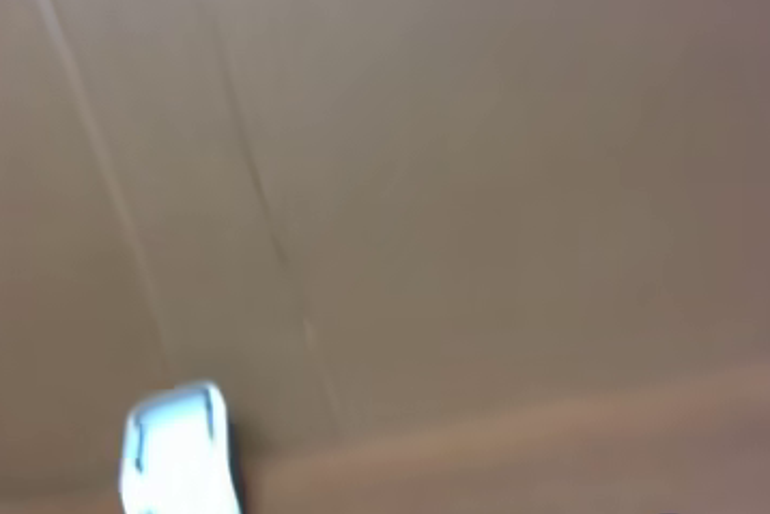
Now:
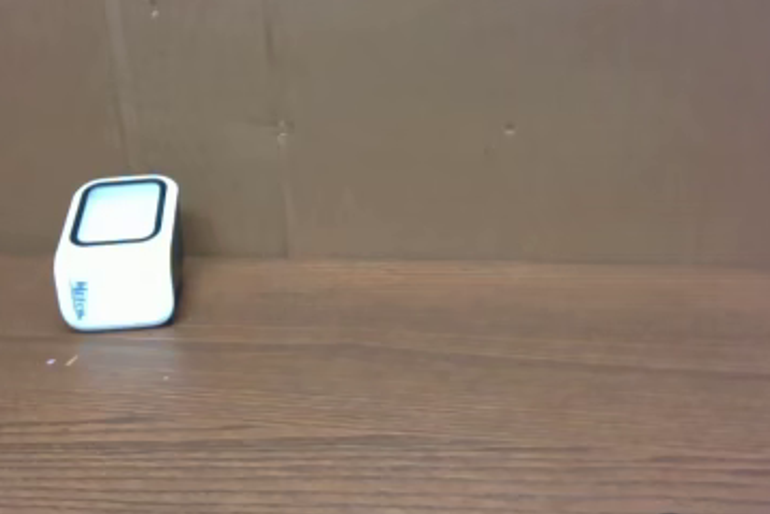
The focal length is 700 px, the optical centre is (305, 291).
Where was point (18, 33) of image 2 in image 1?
[58, 290]
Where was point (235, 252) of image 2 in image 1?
[288, 445]
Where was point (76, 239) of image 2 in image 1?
[138, 463]
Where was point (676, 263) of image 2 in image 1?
[717, 366]
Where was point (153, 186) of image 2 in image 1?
[199, 395]
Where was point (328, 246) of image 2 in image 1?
[374, 420]
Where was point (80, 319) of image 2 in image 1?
out of view
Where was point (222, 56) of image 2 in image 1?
[240, 272]
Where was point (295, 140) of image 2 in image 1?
[321, 331]
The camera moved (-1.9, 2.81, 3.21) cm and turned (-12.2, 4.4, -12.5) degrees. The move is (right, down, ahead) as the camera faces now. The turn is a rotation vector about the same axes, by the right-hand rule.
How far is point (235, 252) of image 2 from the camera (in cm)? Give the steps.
Match in image 1: (288, 445)
Lens distortion: small
Corrected for the turn = (288, 445) rotated by (12.2, -4.4, 12.5) degrees = (219, 282)
Shift in y = 282 - 252 = 30 px
Pixels from centre = 282 - 291 = -9 px
Depth = (focal length * move down - pixels from centre * move ahead) / shift = (700 * 2.81 - (-9) * 3.21) / 30 = (1967 - (-28.89)) / 30 = 1995.89 / 30 = 66.5 cm
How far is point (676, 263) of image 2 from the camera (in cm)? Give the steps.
Match in image 1: (717, 366)
Lens distortion: small
Corrected for the turn = (717, 366) rotated by (12.2, -4.4, 12.5) degrees = (635, 295)
Shift in x = 635 - 676 = -41 px
Pixels from centre = 635 - 305 = 330 px
Depth = (focal length * move right - pixels from centre * move ahead) / shift = (700 * (-1.9) - 330 * 3.21) / (-41) = (-1330 - 1059.3) / (-41) = -2389.3 / (-41) = 58.3 cm
